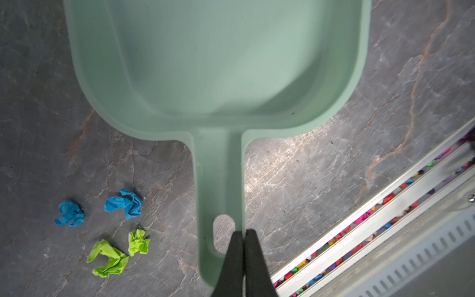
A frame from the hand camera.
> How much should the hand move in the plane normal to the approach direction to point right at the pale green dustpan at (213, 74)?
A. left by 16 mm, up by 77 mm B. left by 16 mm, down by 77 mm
A
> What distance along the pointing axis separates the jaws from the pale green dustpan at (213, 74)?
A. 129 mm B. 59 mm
B
